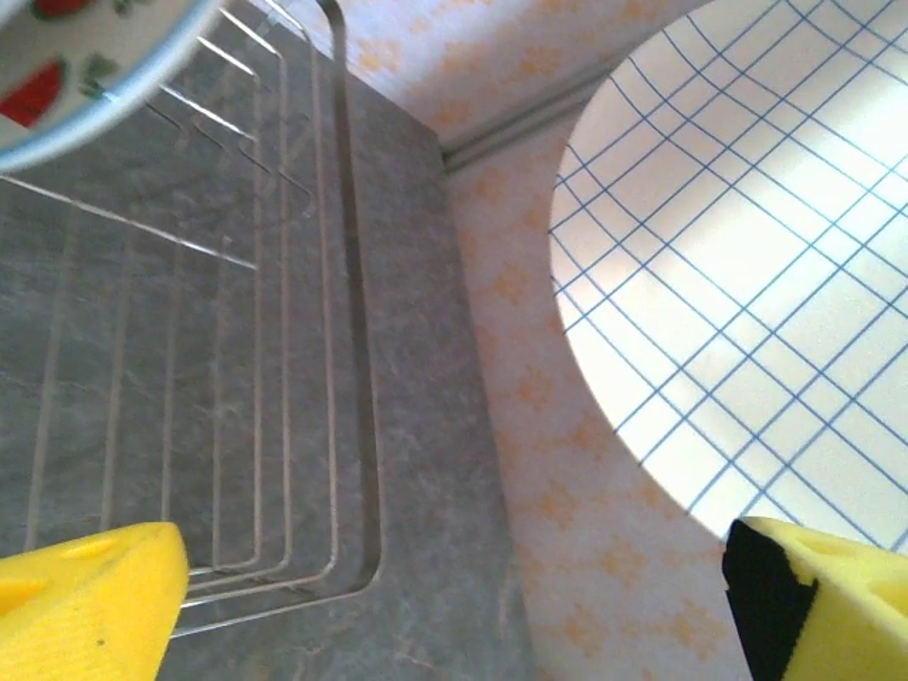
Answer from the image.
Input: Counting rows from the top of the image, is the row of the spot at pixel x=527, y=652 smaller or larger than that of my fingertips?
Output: larger
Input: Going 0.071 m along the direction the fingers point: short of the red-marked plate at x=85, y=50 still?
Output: yes
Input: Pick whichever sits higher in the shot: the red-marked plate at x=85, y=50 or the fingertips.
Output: the red-marked plate at x=85, y=50
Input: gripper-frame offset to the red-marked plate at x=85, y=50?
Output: 14.3 cm left; 8.0 cm up; 17.0 cm forward
